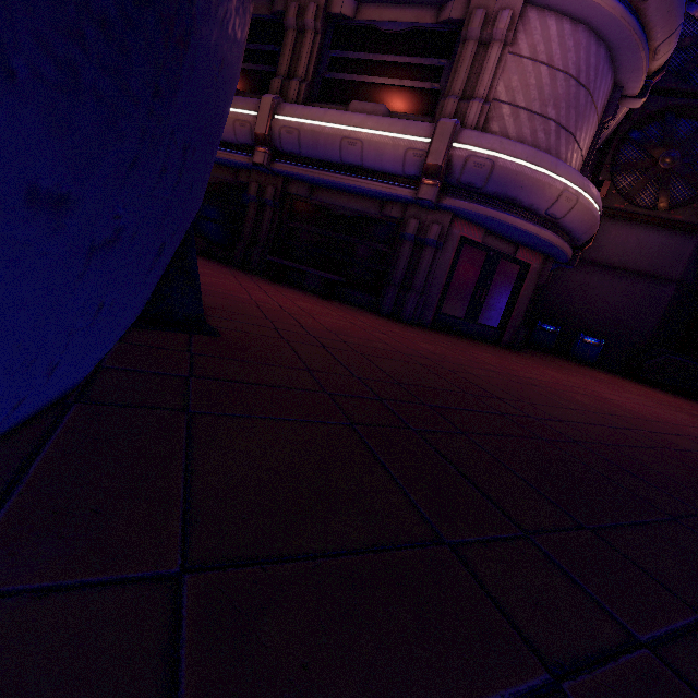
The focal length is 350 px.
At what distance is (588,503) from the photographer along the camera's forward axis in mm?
1931

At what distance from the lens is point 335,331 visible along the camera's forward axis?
4.95 meters

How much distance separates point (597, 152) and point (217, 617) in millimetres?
19105

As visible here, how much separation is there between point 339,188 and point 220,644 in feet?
33.6

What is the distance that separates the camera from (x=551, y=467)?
90.1 inches

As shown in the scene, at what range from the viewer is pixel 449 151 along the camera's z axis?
7805 millimetres

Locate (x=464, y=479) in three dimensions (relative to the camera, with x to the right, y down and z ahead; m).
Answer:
(0.59, 0.67, 1.79)

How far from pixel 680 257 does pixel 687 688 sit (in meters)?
18.0

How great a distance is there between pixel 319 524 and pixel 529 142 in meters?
10.3

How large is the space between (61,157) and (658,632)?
2095 millimetres

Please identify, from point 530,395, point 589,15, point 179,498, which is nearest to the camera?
point 179,498

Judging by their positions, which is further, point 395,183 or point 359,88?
point 359,88

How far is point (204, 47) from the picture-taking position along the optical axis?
3.40 ft

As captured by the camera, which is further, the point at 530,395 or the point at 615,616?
the point at 530,395

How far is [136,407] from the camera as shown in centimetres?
156

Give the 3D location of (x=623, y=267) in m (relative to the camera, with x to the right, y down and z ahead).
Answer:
(11.28, -3.34, 14.35)

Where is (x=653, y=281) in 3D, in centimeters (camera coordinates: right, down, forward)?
(1225, -270, 1402)

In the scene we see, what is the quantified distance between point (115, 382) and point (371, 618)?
1557 mm

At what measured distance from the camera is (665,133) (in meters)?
13.0

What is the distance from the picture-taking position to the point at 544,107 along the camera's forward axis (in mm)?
8336

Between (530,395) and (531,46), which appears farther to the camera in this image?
(531,46)

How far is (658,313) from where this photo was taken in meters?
14.1

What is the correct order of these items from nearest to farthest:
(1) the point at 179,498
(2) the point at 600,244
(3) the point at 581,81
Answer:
(1) the point at 179,498, (3) the point at 581,81, (2) the point at 600,244
